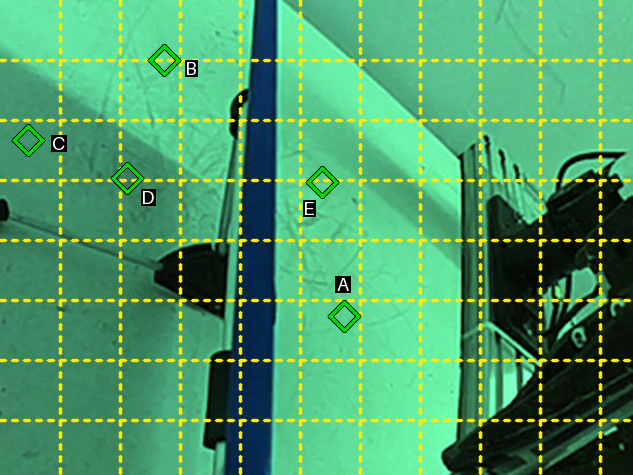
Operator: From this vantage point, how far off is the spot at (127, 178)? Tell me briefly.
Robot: Maybe 37.9 cm.
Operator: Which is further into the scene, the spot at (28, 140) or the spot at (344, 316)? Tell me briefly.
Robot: That would be the spot at (344, 316).
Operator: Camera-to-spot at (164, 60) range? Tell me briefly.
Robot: About 47.1 cm from the camera.
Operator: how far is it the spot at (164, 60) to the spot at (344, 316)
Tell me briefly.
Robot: I get 22.5 cm.
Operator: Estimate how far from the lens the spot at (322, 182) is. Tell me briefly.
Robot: The depth is 52.5 cm.
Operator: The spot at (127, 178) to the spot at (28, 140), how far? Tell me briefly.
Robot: They're about 6.3 cm apart.
